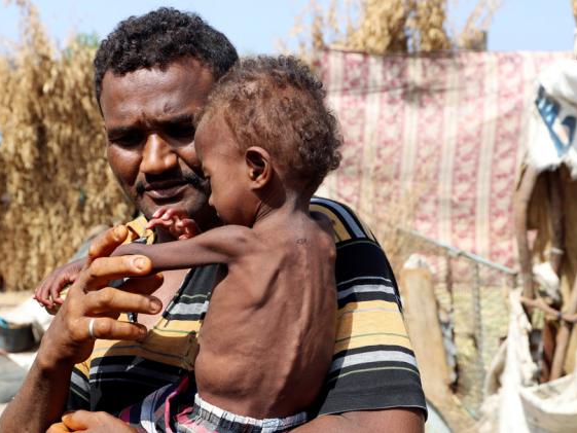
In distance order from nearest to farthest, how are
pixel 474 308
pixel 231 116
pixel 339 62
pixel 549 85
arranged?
pixel 231 116
pixel 549 85
pixel 474 308
pixel 339 62

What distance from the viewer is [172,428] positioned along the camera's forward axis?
4.68 feet

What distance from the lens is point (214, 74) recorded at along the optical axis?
1788mm

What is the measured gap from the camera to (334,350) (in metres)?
1.42

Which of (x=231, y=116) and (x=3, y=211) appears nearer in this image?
(x=231, y=116)

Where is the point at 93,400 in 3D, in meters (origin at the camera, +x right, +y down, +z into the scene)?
(-0.45, 0.42, 1.63)

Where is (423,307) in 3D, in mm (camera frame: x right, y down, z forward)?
(1118, 752, 6052)

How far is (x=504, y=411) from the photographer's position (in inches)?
180

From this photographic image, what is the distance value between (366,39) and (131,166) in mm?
8791

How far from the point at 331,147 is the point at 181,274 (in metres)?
0.53

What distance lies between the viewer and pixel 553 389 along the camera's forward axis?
4.02 m

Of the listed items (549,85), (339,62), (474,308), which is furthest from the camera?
(339,62)

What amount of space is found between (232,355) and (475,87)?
9044mm

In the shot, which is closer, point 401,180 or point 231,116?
point 231,116

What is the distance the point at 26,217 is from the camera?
34.4ft

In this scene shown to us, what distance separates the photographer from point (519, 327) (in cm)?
483

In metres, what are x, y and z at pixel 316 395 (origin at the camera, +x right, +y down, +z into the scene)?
(0.05, 0.35, 1.40)

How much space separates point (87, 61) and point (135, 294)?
9.27 m

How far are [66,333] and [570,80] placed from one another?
353cm

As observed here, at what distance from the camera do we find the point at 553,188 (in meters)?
5.10

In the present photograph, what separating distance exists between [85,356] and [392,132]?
347 inches

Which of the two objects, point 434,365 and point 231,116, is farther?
point 434,365

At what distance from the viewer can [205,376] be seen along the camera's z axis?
141cm
